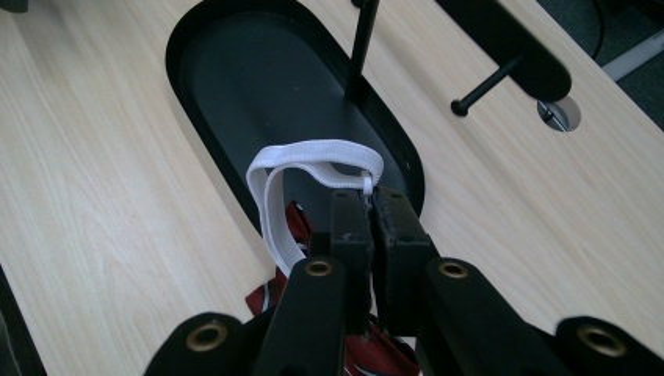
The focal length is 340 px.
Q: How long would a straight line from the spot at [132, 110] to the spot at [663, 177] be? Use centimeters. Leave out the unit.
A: 54
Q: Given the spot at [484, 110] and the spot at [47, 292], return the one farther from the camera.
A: spot at [484, 110]
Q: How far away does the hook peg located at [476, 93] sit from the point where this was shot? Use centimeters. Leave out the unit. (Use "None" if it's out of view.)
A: 14
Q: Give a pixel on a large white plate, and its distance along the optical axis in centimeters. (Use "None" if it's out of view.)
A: None
